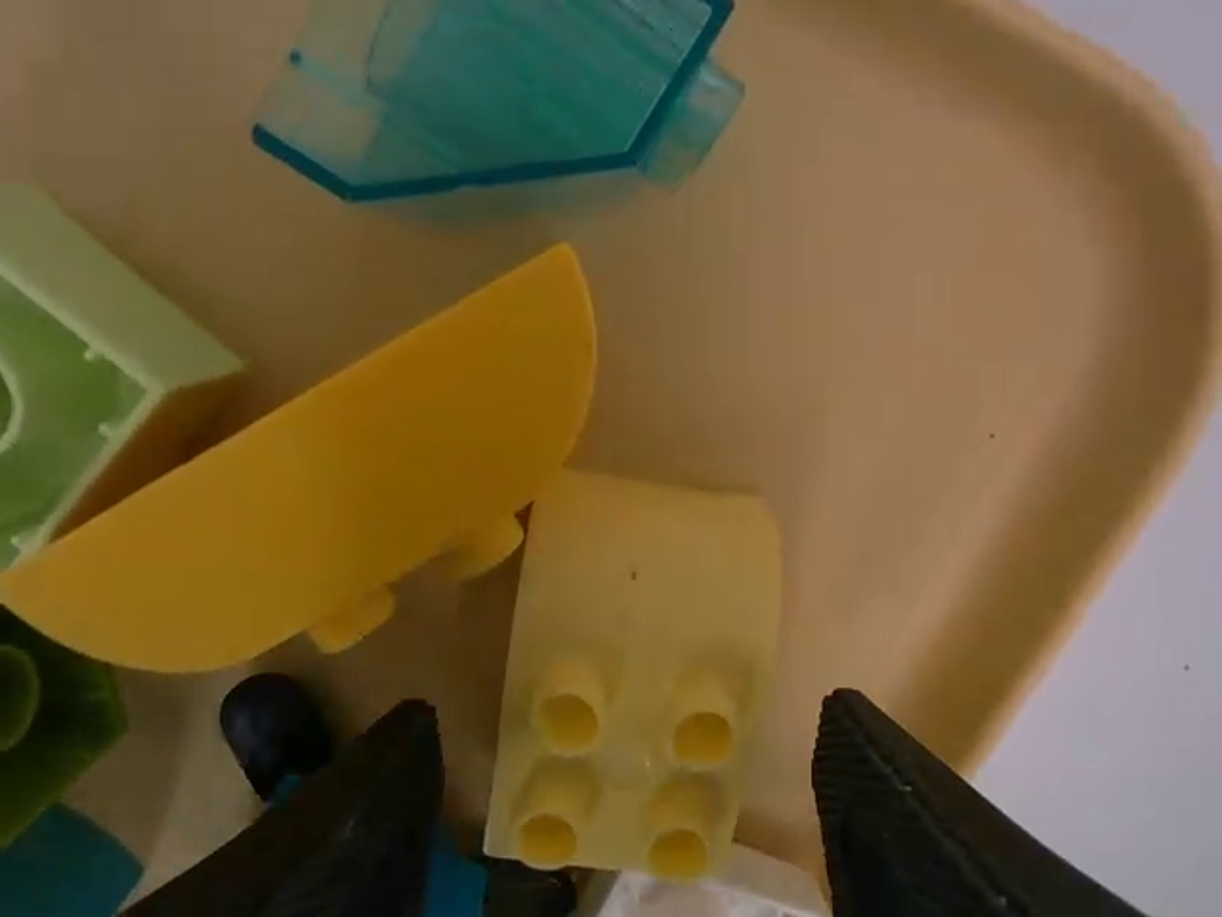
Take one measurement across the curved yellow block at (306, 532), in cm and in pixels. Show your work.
Actual size: about 5.9 cm
Edges: (93, 658), (595, 363)
Apparent size = sqrt((595 - 93)^2 + (658 - 363)^2) = 582 px
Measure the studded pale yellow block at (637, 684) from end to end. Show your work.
Actual size: about 5.0 cm
Edges: (610, 869), (667, 485)
Apparent size = sqrt((667 - 610)^2 + (869 - 485)^2) = 388 px
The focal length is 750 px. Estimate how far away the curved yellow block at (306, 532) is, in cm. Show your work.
Depth = focal length * actual size / apparent size = 750 * 5.9 / 582 = 7.6 cm
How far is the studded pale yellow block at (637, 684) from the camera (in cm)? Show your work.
Depth = focal length * actual size / apparent size = 750 * 5.0 / 388 = 9.7 cm
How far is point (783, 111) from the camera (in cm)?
9.3
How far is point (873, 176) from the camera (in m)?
0.10
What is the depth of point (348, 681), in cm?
11.2
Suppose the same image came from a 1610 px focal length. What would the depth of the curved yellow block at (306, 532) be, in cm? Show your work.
Depth = focal length * actual size / apparent size = 1610 * 5.9 / 582 = 16.3 cm
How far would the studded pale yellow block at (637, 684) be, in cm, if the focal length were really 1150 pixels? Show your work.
Depth = focal length * actual size / apparent size = 1150 * 5.0 / 388 = 14.8 cm
